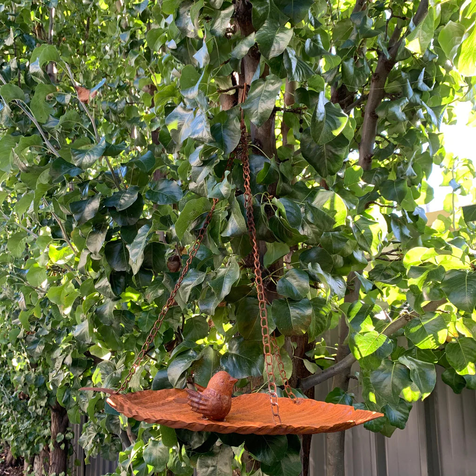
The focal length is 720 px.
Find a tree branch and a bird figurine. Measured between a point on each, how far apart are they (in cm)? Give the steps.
Tree branch: at (352, 359), depth ≈ 117.3 cm
Bird figurine: at (213, 397), depth ≈ 85.0 cm
Offset in the image plane ≈ 21.5 cm
Depth offset = 117.3 - 85.0 = 32.3 cm
Distance = √(offset in the image plane² + depth offset²) = √(21.5² + 32.3²) = 38.8 cm
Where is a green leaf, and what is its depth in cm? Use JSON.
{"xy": [219, 287], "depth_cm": 93.0}
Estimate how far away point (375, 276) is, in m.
1.19
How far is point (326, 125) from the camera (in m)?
0.90
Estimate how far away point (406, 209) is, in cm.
120.3
